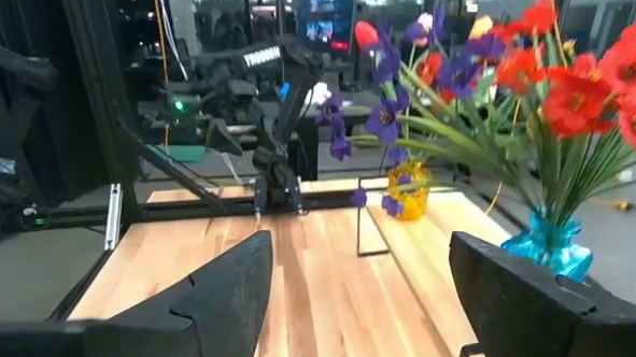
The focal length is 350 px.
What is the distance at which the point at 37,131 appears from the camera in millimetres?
2428

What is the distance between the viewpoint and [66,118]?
8.519 ft

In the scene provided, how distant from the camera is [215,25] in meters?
3.346

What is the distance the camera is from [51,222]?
853 mm

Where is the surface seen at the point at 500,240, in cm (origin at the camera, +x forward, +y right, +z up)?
(51.9, 28.1, -9.5)

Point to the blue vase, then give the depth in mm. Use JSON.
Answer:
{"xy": [548, 248], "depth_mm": 329}

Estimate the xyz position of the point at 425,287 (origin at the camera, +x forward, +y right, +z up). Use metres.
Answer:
(0.428, 0.135, -0.137)

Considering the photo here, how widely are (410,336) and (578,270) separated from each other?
289 millimetres

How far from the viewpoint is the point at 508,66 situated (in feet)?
0.926

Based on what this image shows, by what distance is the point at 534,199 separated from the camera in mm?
323

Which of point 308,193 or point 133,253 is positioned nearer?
point 133,253

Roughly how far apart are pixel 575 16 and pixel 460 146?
4712 millimetres

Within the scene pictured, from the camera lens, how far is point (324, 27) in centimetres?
142.8

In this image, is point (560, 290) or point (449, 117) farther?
point (449, 117)

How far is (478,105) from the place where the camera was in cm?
29.5

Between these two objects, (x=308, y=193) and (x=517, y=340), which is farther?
(x=308, y=193)

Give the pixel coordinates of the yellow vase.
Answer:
[410, 195]

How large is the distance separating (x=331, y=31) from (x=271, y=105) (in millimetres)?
748

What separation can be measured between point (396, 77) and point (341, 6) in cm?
115.2
